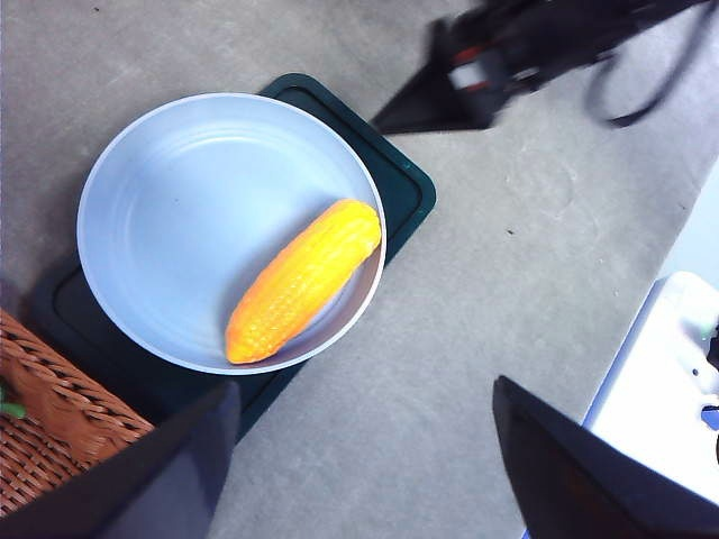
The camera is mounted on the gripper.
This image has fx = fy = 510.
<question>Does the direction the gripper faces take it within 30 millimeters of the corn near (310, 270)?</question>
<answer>No</answer>
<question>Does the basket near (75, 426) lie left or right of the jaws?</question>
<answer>Left</answer>
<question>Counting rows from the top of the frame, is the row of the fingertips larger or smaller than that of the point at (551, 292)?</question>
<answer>Larger</answer>
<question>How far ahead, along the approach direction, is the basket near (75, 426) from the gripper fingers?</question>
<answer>Around 136 millimeters</answer>
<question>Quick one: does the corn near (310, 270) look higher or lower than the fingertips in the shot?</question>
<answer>Higher</answer>
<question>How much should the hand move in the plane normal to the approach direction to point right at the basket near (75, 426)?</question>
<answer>Left 166 millimeters, down 114 millimeters</answer>
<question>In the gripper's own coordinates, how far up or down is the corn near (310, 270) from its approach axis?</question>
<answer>Down 46 millimeters</answer>
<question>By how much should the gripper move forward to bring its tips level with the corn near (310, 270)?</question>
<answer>Around 208 millimeters</answer>
